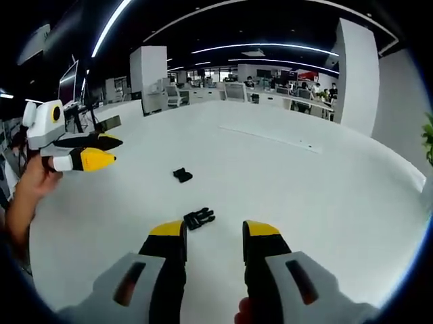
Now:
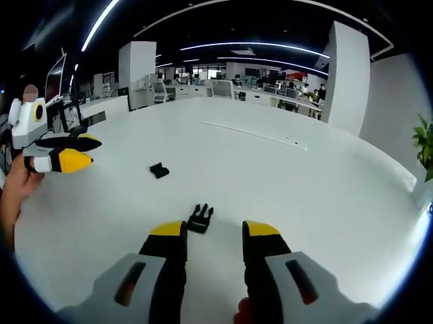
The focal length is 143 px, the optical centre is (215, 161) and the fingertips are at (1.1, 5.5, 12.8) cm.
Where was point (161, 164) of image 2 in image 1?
[184, 169]
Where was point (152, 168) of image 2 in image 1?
[176, 173]
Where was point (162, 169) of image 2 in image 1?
[185, 174]
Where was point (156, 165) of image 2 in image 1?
[180, 170]
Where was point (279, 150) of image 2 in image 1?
[292, 154]
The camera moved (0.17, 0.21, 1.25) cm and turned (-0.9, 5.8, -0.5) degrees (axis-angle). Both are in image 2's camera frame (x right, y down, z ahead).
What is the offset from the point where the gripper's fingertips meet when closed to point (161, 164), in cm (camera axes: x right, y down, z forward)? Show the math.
Same point in image 1: (184, 169)
Lens distortion: small
Without the rotation = (184, 169) rotated by (0.9, -5.8, 0.5) degrees = (168, 167)
Shift in x = 168 − 161 = 7 px, too small to triangulate
Depth by eye ≈ 20.6 cm
Right of the camera ≈ -8.2 cm
Down from the camera ≈ 0.4 cm
From the fingertips = (right, down, depth) − fingertips = (-8.2, 0.4, 20.6) − (1.1, 5.5, 12.8) = (-9.3, -5.1, 7.8) cm
Would the fingertips close on that exact spot? no
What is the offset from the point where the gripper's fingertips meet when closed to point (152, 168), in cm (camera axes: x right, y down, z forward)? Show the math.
Same point in image 1: (176, 173)
Lens distortion: small
Without the rotation = (176, 173) rotated by (0.9, -5.8, 0.5) degrees = (160, 171)
Shift in x = 160 − 152 = 8 px, too small to triangulate
Depth by eye ≈ 19.7 cm
Right of the camera ≈ -9.3 cm
Down from the camera ≈ 1.0 cm
From the fingertips = (right, down, depth) − fingertips = (-9.3, 1.0, 19.7) − (1.1, 5.5, 12.8) = (-10.4, -4.5, 6.9) cm
Would the fingertips close on that exact spot? no
